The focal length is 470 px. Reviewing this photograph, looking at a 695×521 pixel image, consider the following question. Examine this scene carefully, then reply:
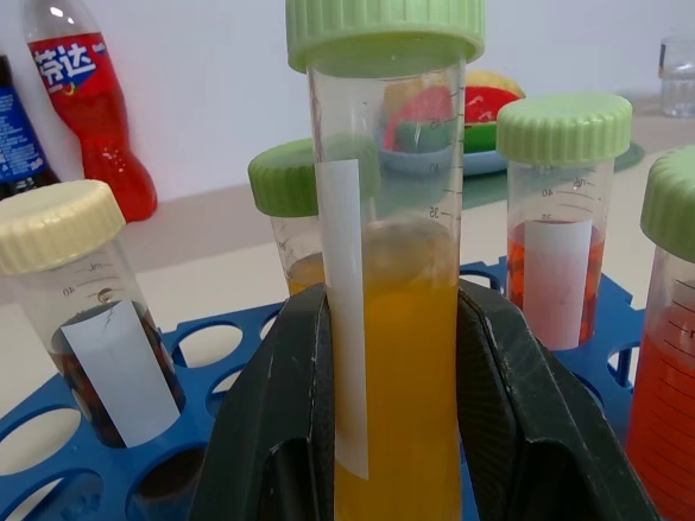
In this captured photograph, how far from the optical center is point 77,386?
126mm

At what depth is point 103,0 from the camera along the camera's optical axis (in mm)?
428

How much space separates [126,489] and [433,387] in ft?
0.303

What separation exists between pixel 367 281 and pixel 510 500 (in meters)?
0.038

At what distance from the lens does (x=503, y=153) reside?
135mm

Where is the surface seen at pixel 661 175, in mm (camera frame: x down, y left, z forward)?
(-16, -57, 85)

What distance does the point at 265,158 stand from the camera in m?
0.122

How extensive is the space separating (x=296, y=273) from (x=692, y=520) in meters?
0.106

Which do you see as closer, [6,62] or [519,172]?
[519,172]

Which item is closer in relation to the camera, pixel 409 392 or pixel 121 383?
pixel 409 392

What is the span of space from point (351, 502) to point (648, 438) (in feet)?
0.219

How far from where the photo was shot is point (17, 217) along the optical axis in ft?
0.350

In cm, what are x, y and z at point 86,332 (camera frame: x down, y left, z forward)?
(1.8, 6.7, 11.9)

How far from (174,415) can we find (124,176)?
385 millimetres

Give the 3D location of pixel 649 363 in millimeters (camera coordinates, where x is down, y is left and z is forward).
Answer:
(22, -63, 98)

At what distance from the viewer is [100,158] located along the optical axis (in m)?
0.452

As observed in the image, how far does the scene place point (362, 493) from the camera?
0.297ft

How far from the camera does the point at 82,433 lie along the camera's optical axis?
14.4 cm

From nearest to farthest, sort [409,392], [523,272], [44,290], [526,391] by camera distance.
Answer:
[526,391], [409,392], [44,290], [523,272]

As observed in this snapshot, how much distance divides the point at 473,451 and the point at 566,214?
0.259 feet

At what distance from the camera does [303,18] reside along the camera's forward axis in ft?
0.229

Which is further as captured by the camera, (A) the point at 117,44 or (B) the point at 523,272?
(A) the point at 117,44

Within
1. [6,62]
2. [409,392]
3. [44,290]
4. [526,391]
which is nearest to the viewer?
[526,391]
